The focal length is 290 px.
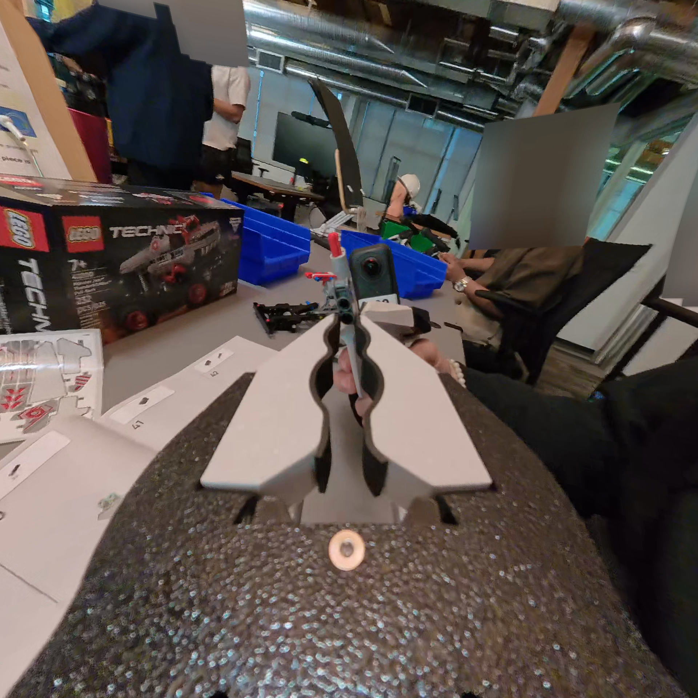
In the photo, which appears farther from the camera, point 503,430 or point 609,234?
point 609,234

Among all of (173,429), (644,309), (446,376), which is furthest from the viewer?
(644,309)

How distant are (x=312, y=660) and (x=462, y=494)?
1.54 inches

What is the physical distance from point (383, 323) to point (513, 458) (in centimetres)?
10.9

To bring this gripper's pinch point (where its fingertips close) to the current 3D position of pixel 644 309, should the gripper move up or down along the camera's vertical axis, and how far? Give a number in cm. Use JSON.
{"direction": "up", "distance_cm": 38.2}

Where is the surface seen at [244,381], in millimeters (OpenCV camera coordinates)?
(-33, 10, 93)

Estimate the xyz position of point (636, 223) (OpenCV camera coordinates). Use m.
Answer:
(2.962, -1.300, 3.022)

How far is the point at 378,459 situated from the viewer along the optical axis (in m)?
0.070

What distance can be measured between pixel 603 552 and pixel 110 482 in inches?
14.70

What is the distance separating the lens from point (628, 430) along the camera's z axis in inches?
11.08

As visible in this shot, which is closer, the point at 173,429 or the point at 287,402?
the point at 287,402

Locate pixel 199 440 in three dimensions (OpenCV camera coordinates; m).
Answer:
(-0.038, 0.023, 0.073)

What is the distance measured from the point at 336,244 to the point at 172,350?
288 millimetres

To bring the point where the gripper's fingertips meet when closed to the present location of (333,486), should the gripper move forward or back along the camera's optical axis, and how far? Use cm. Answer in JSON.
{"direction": "forward", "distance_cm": 9.3}

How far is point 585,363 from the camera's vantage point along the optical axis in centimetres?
320.4

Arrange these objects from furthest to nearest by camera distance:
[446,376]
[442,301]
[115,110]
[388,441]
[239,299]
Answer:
[115,110], [442,301], [239,299], [446,376], [388,441]

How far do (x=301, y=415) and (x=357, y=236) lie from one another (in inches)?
36.27

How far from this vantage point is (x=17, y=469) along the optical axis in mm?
176

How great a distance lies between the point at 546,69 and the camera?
3464 mm

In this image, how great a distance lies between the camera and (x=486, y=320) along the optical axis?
1.199 metres

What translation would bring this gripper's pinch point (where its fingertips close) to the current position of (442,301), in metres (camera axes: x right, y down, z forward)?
(0.288, -0.133, 0.748)

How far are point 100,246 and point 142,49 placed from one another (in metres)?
1.475

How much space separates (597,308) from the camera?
10.771ft

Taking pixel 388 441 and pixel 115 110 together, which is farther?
pixel 115 110

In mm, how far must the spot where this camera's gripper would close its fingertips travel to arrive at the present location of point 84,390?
260

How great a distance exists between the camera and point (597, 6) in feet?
7.707

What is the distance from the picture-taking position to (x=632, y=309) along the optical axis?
307.7 centimetres
